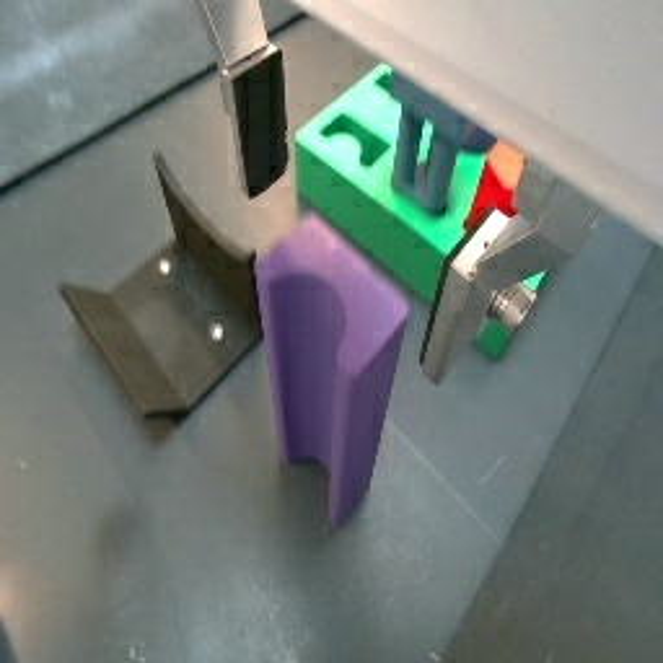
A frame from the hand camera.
What's the depth to the point at (539, 495)? No need to be exact.
About 27 cm from the camera.

which one is more distant the point at (490, 335) or the point at (457, 565)
The point at (490, 335), I'd say.

Which one is less deep in the scene, the point at (133, 112) or the point at (42, 524)?
Pretty sure it's the point at (42, 524).

i need the depth for the point at (125, 612)
No need to be exact.
Roughly 25 cm.

If I'm looking through this camera, how far away is the point at (260, 332)? No need to be exact.
Maybe 33 cm.

